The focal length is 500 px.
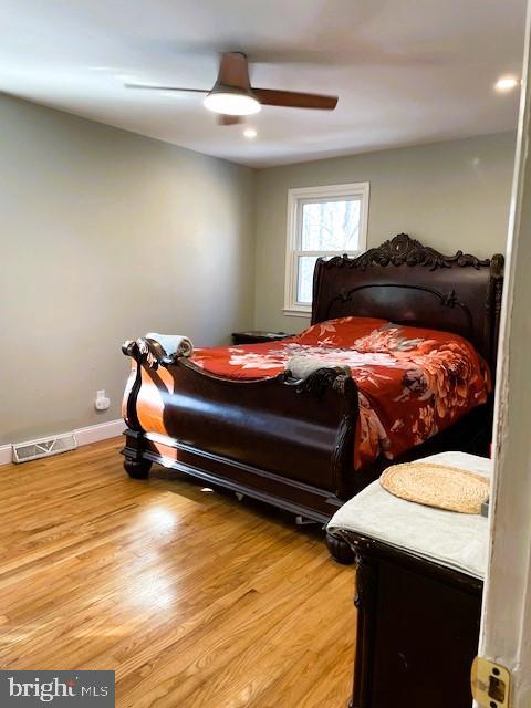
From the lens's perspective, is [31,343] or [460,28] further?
[31,343]

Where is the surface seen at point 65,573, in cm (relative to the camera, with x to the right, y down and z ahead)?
(-88, 97, 220)

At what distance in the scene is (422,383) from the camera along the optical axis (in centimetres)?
290

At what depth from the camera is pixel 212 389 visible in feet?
9.54

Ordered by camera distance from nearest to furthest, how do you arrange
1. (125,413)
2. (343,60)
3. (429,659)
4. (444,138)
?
(429,659) → (343,60) → (125,413) → (444,138)

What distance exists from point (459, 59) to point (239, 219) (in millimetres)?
2977

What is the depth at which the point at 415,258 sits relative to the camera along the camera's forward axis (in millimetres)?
4281

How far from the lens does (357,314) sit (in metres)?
4.58

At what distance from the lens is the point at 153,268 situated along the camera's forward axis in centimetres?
445

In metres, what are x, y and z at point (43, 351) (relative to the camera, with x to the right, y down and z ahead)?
(-1.66, -0.02, 3.74)

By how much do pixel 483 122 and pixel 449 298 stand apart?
1.31m

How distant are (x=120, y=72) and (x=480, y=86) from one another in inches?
84.3

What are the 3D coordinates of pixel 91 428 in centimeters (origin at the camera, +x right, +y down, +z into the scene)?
(-143, 61, 411)

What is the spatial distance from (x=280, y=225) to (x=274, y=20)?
305 centimetres

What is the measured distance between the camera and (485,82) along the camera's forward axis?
9.57 ft

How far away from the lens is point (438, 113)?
11.4 ft

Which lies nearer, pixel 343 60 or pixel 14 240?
pixel 343 60

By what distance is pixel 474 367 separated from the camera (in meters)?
3.62

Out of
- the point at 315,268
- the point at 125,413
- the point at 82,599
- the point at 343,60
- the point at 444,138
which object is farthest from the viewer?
the point at 315,268

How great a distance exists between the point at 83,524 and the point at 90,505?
25 cm

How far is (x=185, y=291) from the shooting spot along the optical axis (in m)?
4.78

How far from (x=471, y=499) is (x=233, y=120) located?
8.76 ft
